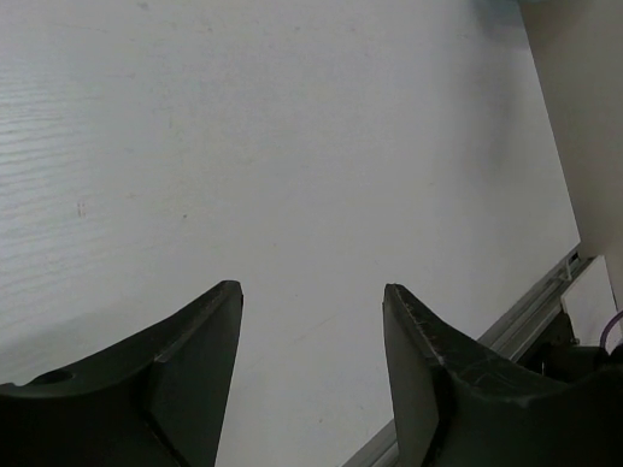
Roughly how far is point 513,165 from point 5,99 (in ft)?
1.679

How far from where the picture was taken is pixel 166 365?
0.084 meters

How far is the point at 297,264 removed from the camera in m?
0.307

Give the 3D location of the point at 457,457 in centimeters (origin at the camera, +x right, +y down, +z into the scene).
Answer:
(2.0, 3.1, 6.4)

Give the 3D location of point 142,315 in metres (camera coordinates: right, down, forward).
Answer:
(-0.083, 0.041, 0.235)

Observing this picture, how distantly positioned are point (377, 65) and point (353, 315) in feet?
0.698

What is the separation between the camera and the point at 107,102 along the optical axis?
0.785 ft

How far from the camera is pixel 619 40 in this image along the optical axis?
2.015 feet

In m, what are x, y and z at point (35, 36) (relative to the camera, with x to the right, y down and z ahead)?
(-0.127, -0.091, 0.221)

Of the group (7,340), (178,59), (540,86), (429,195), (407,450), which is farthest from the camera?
(540,86)

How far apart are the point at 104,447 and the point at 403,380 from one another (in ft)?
0.218

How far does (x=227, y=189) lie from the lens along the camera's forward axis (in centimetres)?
27.9

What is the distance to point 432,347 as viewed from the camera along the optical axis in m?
0.091

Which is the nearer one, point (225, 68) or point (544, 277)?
point (225, 68)

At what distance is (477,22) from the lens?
548 millimetres

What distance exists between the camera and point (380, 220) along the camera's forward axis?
37.1 cm

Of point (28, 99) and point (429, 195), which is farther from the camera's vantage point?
point (429, 195)

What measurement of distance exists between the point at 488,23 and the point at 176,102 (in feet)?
1.503

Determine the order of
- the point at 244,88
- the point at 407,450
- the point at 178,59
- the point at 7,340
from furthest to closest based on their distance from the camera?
the point at 244,88, the point at 178,59, the point at 7,340, the point at 407,450

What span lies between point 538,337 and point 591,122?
348mm

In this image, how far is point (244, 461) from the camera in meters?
0.261

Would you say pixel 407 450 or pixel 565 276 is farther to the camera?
pixel 565 276

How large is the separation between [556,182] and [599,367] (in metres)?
0.300
